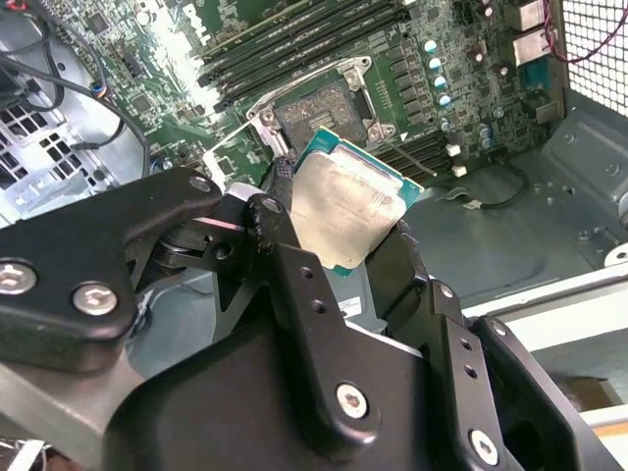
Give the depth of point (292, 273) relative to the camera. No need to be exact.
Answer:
The camera is separated from point (292, 273) by 0.08 m.
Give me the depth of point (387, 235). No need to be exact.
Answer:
The camera sees point (387, 235) at a depth of 0.15 m.
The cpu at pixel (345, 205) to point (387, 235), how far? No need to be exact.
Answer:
The 3D distance between the cpu at pixel (345, 205) and point (387, 235) comes to 0.02 m.
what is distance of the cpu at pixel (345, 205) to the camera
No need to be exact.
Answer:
The distance between the lens and the cpu at pixel (345, 205) is 0.14 m.
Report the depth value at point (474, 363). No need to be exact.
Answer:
The z-distance from the camera to point (474, 363) is 0.09 m.
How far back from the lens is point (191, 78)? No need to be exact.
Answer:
Along the camera's viewing axis, point (191, 78) is 0.29 m out.
